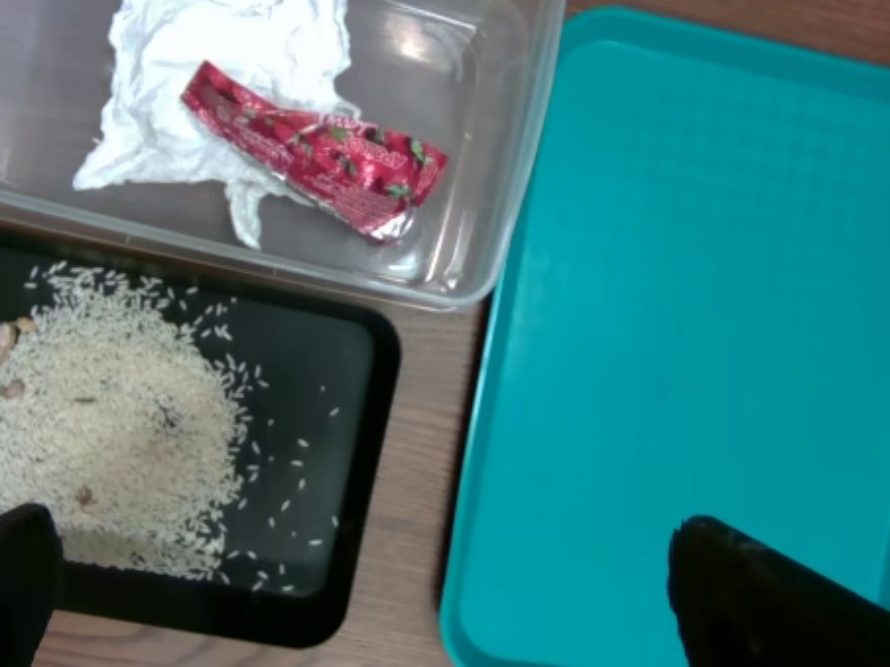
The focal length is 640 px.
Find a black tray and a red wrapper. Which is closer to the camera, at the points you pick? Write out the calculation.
Black tray: at (323, 345), depth ≈ 37.5 cm
Red wrapper: at (369, 172), depth ≈ 33.9 cm
Depths: 33.9 < 37.5
Closer: red wrapper
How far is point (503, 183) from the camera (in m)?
0.291
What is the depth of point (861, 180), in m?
0.405
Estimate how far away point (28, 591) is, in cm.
8.7
